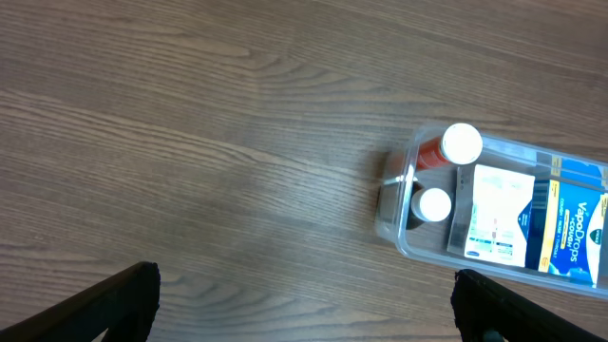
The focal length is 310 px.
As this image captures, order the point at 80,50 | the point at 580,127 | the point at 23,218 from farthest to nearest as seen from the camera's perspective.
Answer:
the point at 580,127 > the point at 80,50 > the point at 23,218

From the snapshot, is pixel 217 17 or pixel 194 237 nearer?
pixel 194 237

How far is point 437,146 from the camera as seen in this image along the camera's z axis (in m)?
0.269

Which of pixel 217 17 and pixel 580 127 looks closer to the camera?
pixel 217 17

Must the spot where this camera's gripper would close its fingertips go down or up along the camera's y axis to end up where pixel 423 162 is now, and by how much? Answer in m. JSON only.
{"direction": "up", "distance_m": 0.042}

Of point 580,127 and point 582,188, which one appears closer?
point 582,188

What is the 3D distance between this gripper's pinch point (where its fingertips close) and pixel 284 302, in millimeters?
291

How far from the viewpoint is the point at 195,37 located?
38.0 cm

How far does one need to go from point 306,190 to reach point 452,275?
0.214m

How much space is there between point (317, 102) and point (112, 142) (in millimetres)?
248

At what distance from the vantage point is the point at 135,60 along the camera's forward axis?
0.368m

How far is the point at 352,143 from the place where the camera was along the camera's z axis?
0.389m

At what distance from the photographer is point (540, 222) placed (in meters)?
0.366

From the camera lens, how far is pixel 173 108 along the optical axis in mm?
368

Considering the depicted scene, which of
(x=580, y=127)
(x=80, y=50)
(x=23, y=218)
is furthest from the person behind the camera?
(x=580, y=127)

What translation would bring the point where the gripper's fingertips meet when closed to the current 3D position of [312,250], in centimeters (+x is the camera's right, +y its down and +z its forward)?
(0.9, 6.0, 27.4)

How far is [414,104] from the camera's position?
15.91 inches

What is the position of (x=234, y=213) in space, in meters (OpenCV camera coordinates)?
(-0.083, 0.049, 0.363)

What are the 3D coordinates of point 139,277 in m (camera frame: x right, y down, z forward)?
(-0.046, 0.029, 0.085)

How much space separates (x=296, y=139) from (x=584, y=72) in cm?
43.0

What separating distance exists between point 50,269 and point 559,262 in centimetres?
58.4

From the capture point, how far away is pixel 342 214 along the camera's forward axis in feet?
1.240

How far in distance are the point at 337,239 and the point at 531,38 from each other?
0.399 metres

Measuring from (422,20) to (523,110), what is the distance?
0.188m

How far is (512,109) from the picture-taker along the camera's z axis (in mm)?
421

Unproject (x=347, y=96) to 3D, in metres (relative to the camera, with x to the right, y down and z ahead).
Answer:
(0.054, -0.096, 0.395)

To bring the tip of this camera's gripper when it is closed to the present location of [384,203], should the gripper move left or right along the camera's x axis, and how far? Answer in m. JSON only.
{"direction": "right", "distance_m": 0.095}
